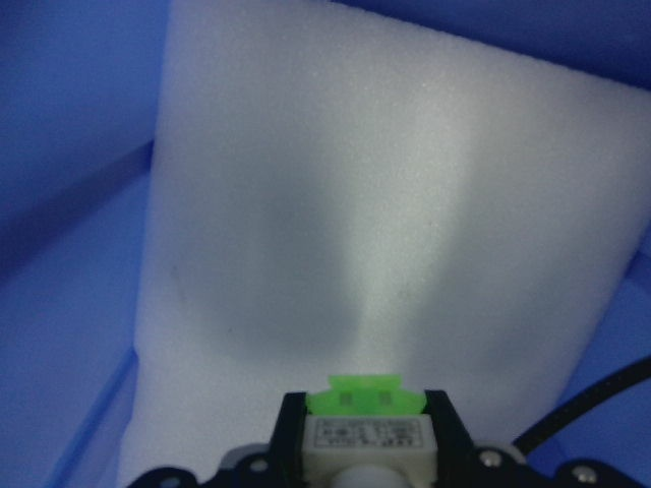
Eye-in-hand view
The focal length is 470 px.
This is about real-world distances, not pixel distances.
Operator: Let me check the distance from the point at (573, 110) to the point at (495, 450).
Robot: approx. 12.4cm
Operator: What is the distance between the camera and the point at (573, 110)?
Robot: approx. 17.1cm
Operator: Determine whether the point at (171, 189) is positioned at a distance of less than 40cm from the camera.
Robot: yes
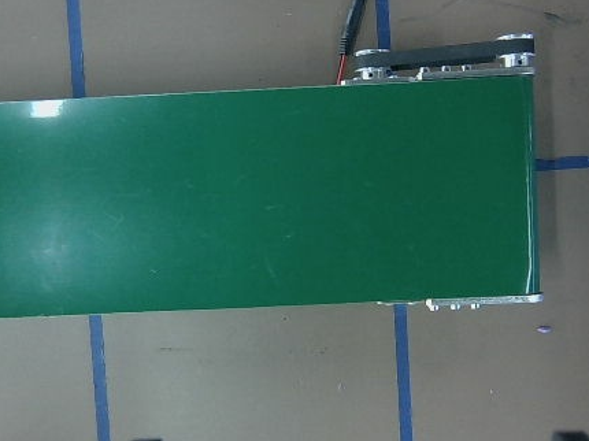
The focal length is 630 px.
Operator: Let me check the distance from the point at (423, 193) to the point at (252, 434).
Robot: approx. 24.2cm
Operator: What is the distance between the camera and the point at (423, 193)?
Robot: approx. 43.4cm
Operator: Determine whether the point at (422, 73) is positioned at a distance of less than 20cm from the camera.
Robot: no
